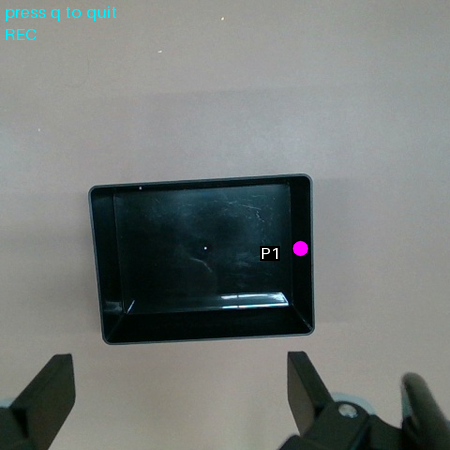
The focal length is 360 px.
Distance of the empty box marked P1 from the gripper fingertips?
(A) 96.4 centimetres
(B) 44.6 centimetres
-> B
